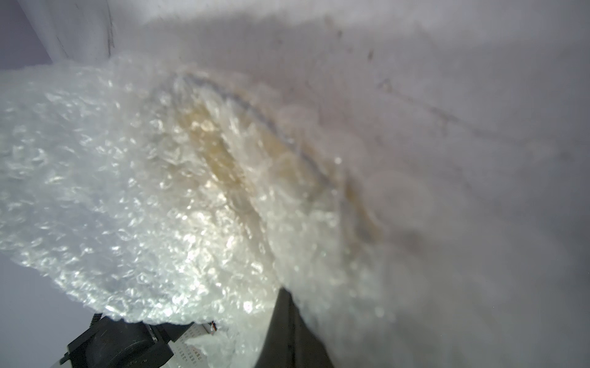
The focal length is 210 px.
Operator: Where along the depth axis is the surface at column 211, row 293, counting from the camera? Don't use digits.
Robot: One hundred eleven millimetres.
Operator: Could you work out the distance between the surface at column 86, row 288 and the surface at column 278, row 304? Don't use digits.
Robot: One hundred eleven millimetres.
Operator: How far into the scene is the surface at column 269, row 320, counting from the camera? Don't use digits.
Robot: Ninety-eight millimetres.
